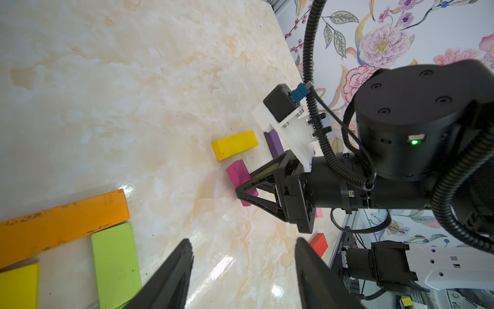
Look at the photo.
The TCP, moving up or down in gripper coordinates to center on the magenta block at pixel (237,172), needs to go 5.1 cm down.
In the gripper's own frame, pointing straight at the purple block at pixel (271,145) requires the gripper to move down.
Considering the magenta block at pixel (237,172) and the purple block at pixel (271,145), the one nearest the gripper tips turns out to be the magenta block.
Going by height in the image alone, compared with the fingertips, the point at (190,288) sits lower.
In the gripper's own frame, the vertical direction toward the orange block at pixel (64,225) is down.
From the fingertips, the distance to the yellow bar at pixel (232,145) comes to 19.5 cm.
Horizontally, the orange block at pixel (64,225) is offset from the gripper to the left.
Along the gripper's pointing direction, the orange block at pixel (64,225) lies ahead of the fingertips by 3.4 cm.
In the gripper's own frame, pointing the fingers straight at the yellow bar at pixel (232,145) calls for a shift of 2.0 cm left and 3.1 cm down.
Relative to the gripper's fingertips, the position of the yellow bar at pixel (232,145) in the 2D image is higher.
